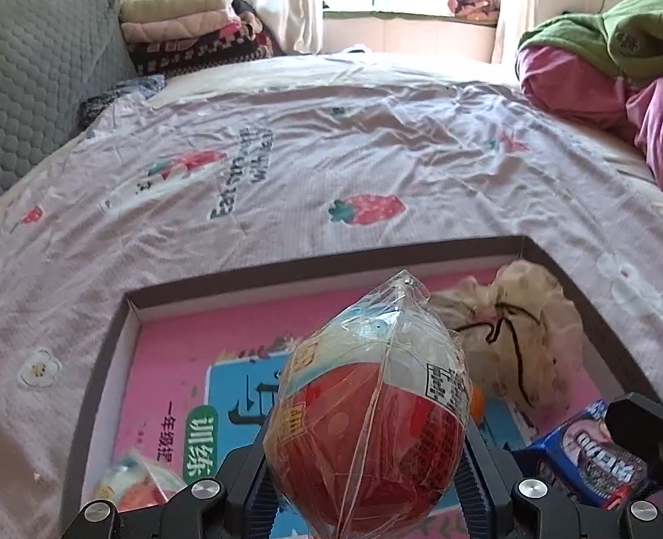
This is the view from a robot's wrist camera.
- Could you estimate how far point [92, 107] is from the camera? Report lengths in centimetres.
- Around 95.7 centimetres
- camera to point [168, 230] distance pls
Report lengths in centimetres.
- Around 35.8 centimetres
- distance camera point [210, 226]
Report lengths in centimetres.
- Around 36.0 centimetres
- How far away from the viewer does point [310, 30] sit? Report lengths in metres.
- Around 2.139 metres
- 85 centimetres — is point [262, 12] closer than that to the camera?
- No
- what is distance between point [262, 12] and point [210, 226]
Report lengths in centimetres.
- Around 226.9 centimetres
